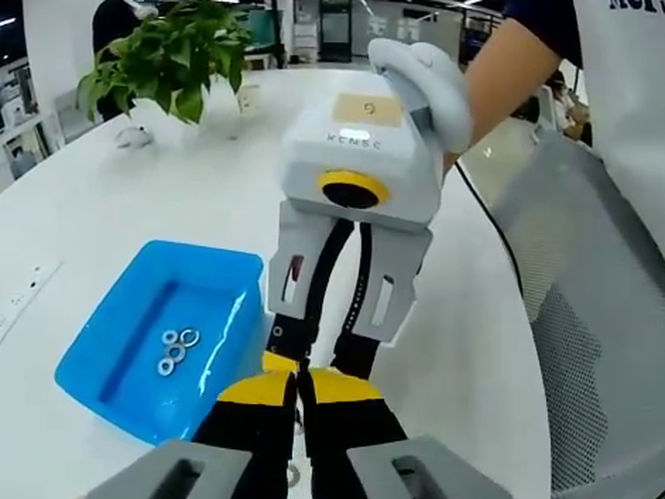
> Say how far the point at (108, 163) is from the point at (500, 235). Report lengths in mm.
Around 779 millimeters
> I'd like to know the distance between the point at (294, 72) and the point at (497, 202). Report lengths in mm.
Around 1375 millimeters
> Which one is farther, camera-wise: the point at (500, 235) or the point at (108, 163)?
The point at (108, 163)
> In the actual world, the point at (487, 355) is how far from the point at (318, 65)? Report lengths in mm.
Around 6427 millimeters
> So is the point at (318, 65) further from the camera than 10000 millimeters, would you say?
No
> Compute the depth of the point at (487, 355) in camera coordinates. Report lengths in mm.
Around 231 millimeters
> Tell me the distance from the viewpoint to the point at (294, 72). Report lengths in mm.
Around 1377 millimeters
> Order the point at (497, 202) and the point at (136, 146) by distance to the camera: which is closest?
The point at (497, 202)
